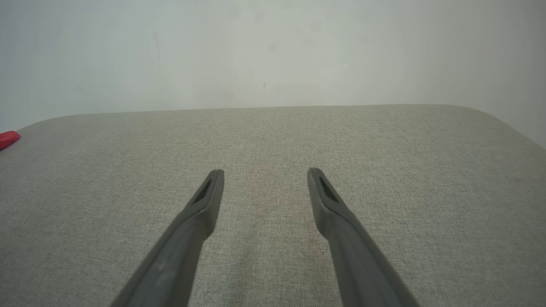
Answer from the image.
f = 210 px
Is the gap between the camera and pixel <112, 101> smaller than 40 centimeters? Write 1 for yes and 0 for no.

0

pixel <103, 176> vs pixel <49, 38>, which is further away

pixel <49, 38>

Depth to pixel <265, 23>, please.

47.4 centimeters

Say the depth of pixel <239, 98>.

58.0 centimeters

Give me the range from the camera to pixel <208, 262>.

16.2 centimeters

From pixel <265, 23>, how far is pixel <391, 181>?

43.7 centimeters

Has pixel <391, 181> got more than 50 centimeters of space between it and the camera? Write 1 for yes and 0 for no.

0

